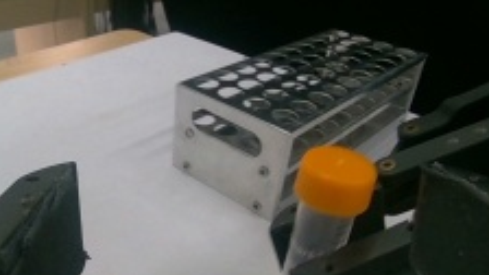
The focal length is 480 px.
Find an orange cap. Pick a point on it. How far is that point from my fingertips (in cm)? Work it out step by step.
Where the fingertips would meet: at (240, 194), depth ≈ 11.2 cm
Orange cap: at (335, 182), depth ≈ 12.6 cm
Forward = object depth - fingertip depth = 12.6 - 11.2 = 1.4 cm
Right of the fingertips ≈ 2.6 cm
Down from the fingertips ≈ -0.3 cm
Distance = √(forward² + right² + down²) = √(1.4² + 2.6² + (-0.3)²) = 3.0 cm
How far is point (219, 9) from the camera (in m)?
1.416
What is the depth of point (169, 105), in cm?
49.0
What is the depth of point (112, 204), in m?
0.347
